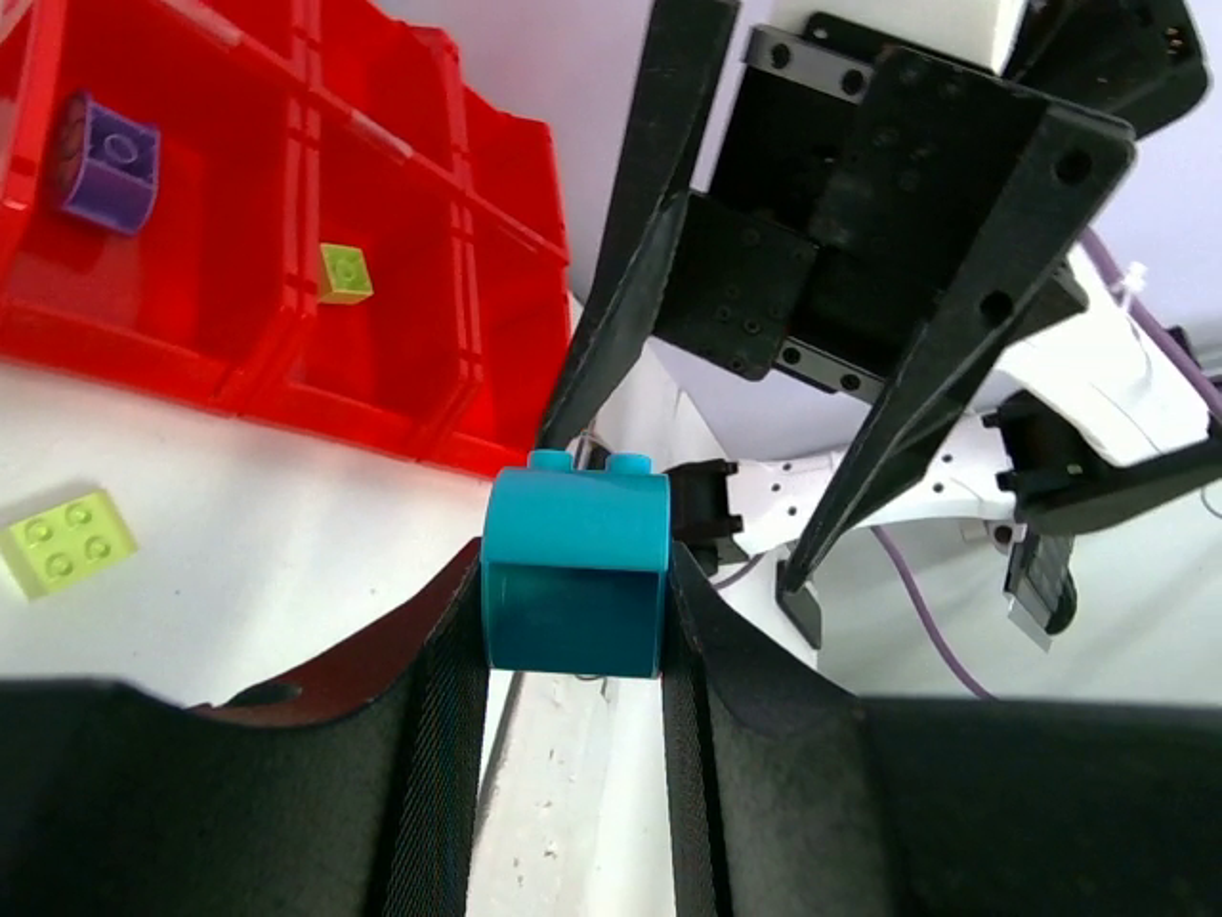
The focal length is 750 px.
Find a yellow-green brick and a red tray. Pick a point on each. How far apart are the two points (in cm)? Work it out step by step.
Yellow-green brick: pixel (69, 543), depth ≈ 31.0 cm
Red tray: pixel (316, 119), depth ≈ 40.4 cm
Offset across the image ≈ 23.1 cm
Depth offset = 40.4 − 31.0 = 9.4 cm
Distance = √(offset across the image² + depth offset²) = √(23.1² + 9.4²) = 24.9 cm
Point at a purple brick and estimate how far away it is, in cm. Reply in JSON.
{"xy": [107, 153], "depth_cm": 33.7}
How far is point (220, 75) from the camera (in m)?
0.374
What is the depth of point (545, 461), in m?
0.140
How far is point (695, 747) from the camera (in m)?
0.089
